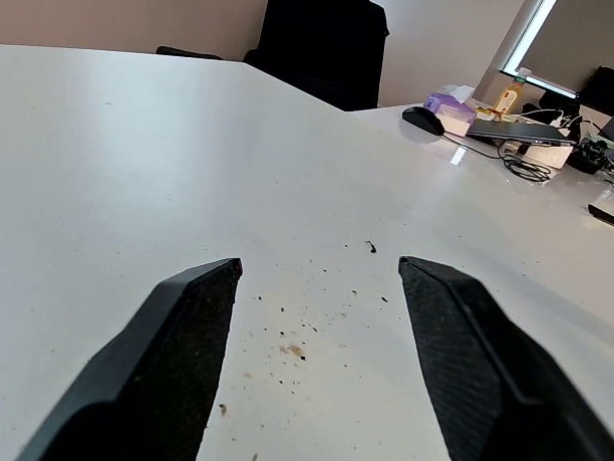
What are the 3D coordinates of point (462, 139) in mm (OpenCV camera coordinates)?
(366, -215, 727)

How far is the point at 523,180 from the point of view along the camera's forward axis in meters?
0.568

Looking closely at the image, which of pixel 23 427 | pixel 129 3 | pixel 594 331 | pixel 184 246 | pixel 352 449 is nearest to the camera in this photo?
pixel 23 427

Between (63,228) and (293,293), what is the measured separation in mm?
128

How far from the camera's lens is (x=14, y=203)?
0.558ft

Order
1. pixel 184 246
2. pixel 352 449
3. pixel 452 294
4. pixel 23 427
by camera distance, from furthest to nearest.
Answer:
pixel 184 246, pixel 352 449, pixel 23 427, pixel 452 294

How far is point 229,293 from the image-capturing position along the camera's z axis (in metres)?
0.091

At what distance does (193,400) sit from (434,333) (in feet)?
0.193

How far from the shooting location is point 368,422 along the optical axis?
124 millimetres

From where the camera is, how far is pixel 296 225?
23.0 cm

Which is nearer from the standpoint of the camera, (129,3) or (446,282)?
(446,282)

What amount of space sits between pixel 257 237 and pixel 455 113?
68.9 centimetres

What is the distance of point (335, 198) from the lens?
28.4 cm

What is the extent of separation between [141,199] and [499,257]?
301mm

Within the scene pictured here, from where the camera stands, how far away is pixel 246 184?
0.845 ft

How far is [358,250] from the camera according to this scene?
226 millimetres

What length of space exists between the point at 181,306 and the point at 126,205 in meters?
0.159

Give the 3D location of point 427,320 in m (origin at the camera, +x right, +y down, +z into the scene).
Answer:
(0.032, 0.024, 0.078)

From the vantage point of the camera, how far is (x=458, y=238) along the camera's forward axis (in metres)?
0.290

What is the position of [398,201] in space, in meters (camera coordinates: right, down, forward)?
(0.096, -0.030, 0.319)

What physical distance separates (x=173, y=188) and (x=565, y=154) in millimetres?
933

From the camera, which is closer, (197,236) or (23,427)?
(23,427)

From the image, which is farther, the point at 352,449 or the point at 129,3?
the point at 129,3
